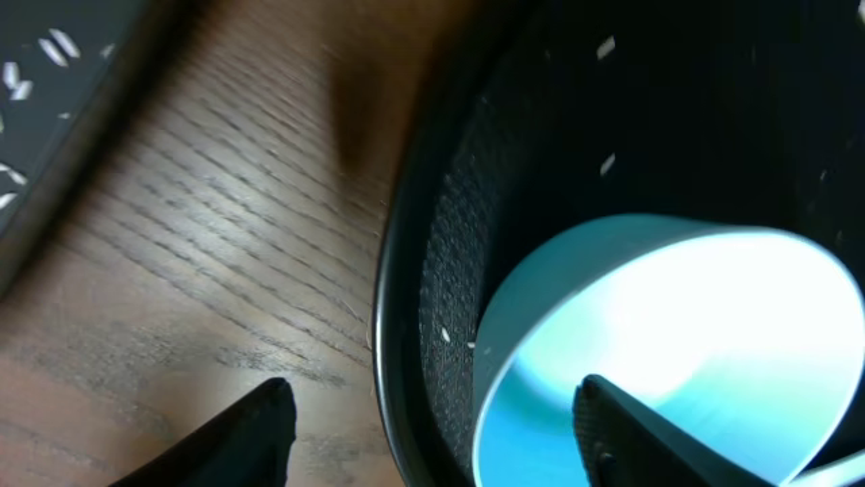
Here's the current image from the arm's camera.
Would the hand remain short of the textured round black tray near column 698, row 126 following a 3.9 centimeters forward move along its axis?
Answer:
Yep.
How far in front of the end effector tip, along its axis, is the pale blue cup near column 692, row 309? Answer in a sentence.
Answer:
To be level with the pale blue cup near column 692, row 309, the gripper must still advance 5 centimeters.
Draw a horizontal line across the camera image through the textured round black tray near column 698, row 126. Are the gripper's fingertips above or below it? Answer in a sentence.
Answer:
In the camera image, the gripper's fingertips are below the textured round black tray near column 698, row 126.
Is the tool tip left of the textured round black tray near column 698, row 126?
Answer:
Yep.
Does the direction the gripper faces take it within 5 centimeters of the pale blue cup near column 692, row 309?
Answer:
Nope.
